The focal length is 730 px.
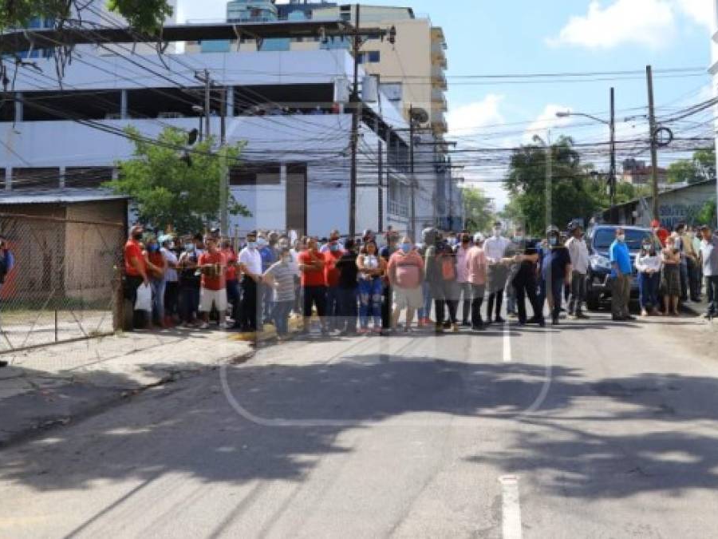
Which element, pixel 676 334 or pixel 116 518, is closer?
pixel 116 518

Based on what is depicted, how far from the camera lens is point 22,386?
8.52 m

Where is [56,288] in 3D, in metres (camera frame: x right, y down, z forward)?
(-6.06, 0.38, 14.79)

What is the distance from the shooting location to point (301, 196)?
4167 cm

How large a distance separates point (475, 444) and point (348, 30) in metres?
23.5

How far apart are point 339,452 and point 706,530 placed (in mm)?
2601

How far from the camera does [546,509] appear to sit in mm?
4168

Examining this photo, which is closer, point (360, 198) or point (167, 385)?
point (167, 385)

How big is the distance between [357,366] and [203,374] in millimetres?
2022

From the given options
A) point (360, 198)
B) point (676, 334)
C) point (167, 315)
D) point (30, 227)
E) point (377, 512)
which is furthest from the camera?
point (360, 198)

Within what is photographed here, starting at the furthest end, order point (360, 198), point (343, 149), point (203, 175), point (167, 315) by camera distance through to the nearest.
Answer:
point (360, 198) > point (343, 149) > point (203, 175) > point (167, 315)

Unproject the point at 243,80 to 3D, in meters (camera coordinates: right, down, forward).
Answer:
(-6.57, -10.79, 41.78)

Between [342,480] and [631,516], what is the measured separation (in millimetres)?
1814

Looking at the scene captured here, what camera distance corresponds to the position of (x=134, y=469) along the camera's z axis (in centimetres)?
531

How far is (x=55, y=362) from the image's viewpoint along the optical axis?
1023 centimetres

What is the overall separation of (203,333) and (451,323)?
14.8 ft

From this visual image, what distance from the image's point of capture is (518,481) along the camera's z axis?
183 inches

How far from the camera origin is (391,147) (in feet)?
191

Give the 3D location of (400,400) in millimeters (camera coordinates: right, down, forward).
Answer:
(414, 1315, 7306)

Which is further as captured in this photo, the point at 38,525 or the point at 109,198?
the point at 109,198

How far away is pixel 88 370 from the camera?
965cm

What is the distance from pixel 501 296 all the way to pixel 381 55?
6441cm

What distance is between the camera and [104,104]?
148 ft
